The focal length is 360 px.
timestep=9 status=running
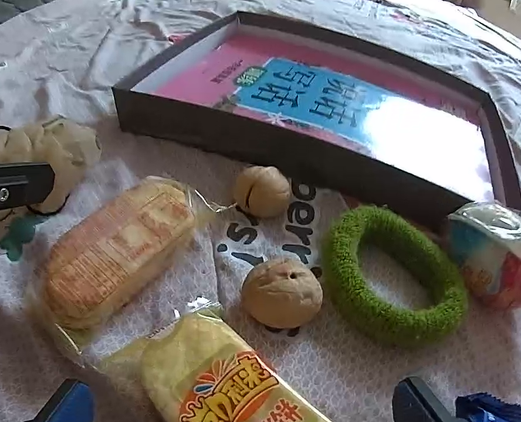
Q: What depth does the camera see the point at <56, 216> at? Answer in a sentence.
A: The range from the camera to the point at <56, 216> is 18.2 cm.
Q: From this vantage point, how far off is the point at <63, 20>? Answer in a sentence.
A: The point at <63, 20> lies at roughly 44.2 cm from the camera.
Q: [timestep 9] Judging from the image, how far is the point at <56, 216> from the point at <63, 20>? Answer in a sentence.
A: The vector from the point at <56, 216> to the point at <63, 20> has a length of 44.2 cm.
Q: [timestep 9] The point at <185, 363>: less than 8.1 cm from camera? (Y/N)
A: N
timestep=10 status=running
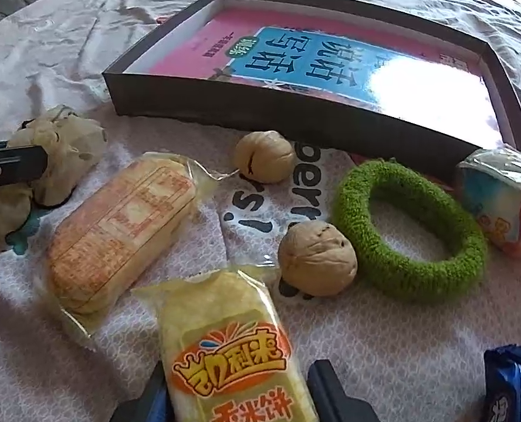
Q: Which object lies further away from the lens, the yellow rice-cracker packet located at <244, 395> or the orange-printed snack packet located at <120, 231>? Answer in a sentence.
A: Comparing the orange-printed snack packet located at <120, 231> and the yellow rice-cracker packet located at <244, 395>, the more distant object is the orange-printed snack packet.
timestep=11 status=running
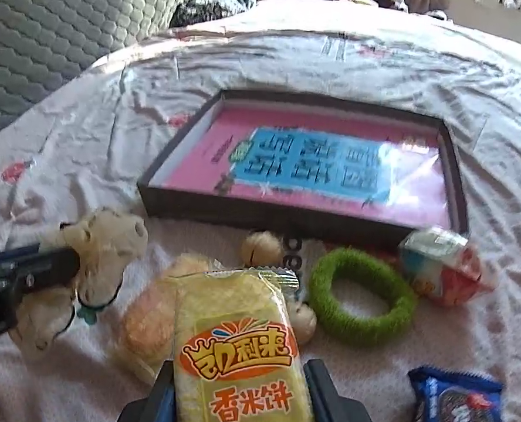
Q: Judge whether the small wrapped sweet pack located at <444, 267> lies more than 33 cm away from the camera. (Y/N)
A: N
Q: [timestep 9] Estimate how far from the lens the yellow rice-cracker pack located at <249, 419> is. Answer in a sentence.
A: From the lens, the yellow rice-cracker pack located at <249, 419> is about 9.6 cm away.
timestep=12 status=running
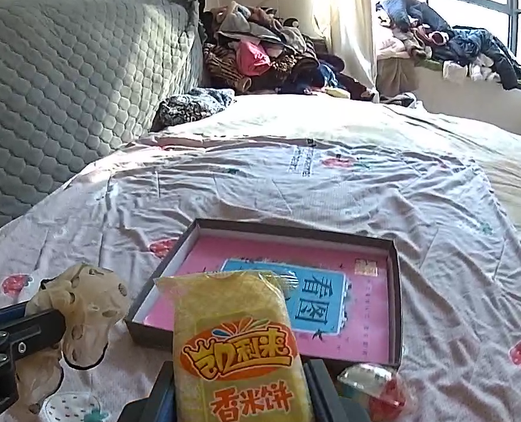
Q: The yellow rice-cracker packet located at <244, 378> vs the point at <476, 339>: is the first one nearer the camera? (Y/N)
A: Y
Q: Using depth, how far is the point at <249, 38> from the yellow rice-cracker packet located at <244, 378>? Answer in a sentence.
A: The actual distance between the point at <249, 38> and the yellow rice-cracker packet located at <244, 378> is close to 203.2 cm.
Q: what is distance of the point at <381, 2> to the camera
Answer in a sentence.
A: In this image, the depth of the point at <381, 2> is roughly 252.0 cm.
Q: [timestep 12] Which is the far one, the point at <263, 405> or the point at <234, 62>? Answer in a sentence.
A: Of the point at <263, 405> and the point at <234, 62>, the more remote from the camera is the point at <234, 62>.
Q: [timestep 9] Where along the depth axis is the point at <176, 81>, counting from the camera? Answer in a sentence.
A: The point at <176, 81> sits 30.6 cm from the camera.
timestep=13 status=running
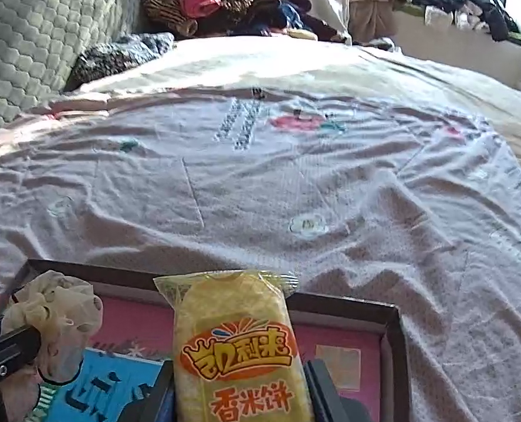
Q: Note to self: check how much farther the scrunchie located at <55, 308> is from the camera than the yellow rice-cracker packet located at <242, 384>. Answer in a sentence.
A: The depth of the scrunchie located at <55, 308> minus the depth of the yellow rice-cracker packet located at <242, 384> comes out to 7.1 cm.
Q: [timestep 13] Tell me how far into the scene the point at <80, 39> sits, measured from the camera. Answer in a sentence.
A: The range from the camera to the point at <80, 39> is 96.1 cm.
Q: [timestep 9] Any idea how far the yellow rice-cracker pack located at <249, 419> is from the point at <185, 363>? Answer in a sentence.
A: The estimated distance from the point at <185, 363> to the yellow rice-cracker pack located at <249, 419> is 2.8 cm.
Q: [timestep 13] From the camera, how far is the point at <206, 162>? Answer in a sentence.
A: Relative to the camera, the point at <206, 162> sits at a depth of 42.7 cm.
